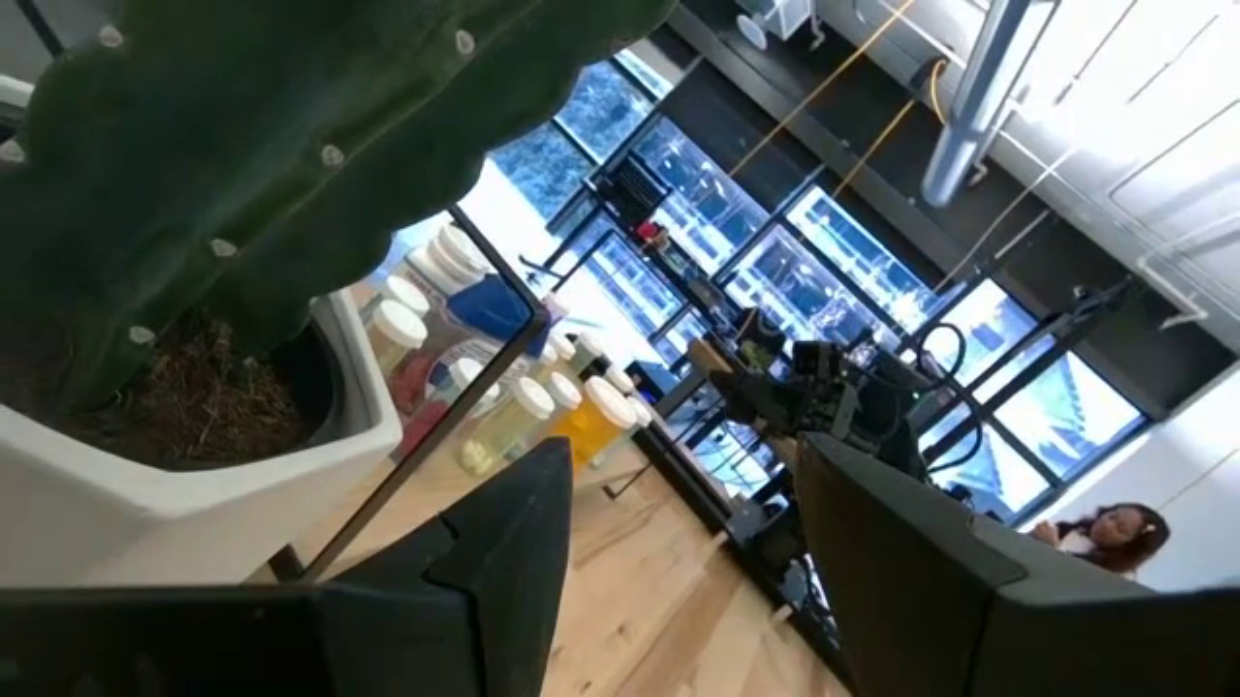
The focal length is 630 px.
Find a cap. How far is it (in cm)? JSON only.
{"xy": [394, 318], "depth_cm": 29.0}
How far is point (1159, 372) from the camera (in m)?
3.976
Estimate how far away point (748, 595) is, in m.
0.681
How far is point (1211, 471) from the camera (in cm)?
352.4
